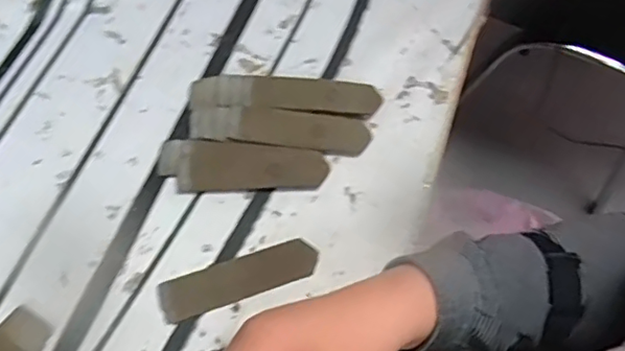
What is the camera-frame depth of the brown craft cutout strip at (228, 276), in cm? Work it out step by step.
Opposite edges: (160, 307), (318, 252)
Physical size parallel to the image plane ≈ 11.2 cm
Apparent size = √((318 − 160)² + (307 − 252)²) = 167 px
Focal length ≈ 590 px
Depth = focal length × physical size ÷ apparent size = 590 × 11.2 ÷ 167 = 39.6 cm
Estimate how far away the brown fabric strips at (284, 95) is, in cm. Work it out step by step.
Opposite edges: (190, 90), (382, 98)
Physical size parallel to the image plane ≈ 14.7 cm
Apparent size = √((382 − 190)² + (98 − 90)²) = 192 px
Depth = focal length × physical size ÷ apparent size = 590 × 14.7 ÷ 192 = 45.2 cm
